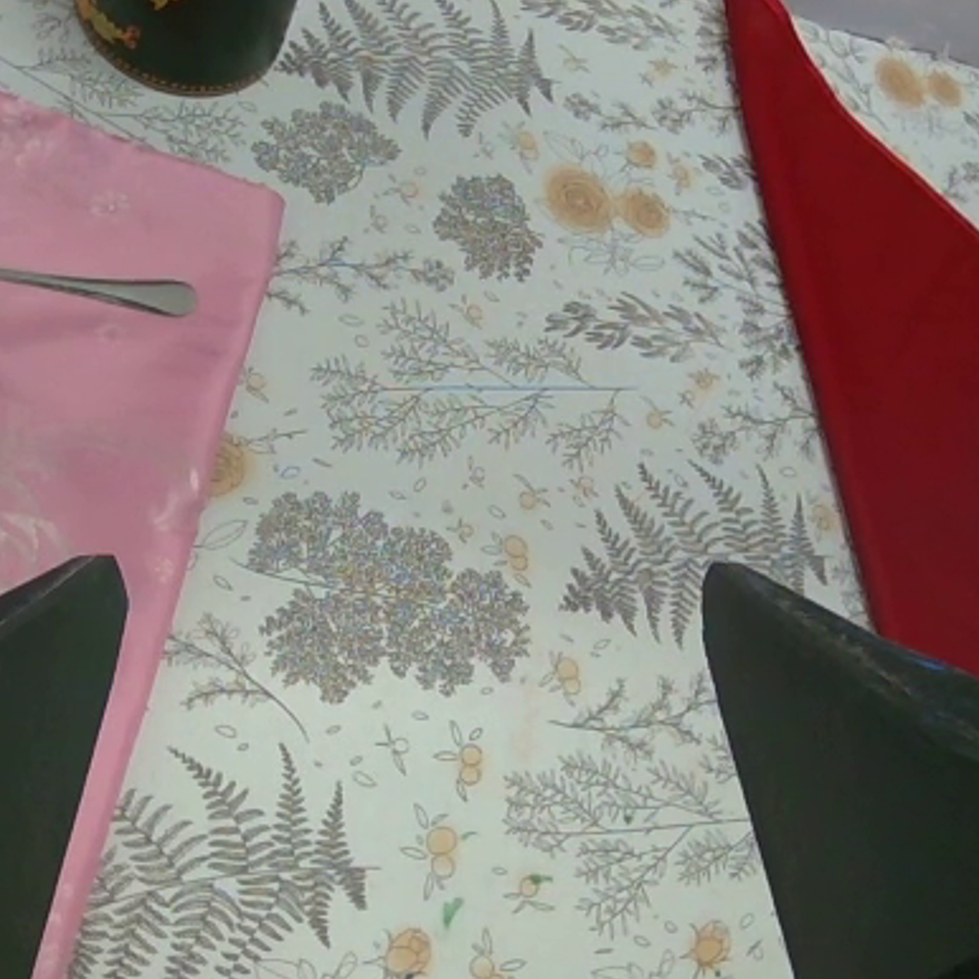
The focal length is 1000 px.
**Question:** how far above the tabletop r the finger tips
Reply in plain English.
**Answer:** I'd estimate 26.8 cm.

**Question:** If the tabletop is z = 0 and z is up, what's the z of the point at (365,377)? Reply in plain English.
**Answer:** It's 0.0 cm up.

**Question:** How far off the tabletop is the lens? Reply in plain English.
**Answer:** The camera is at 40.7 cm.

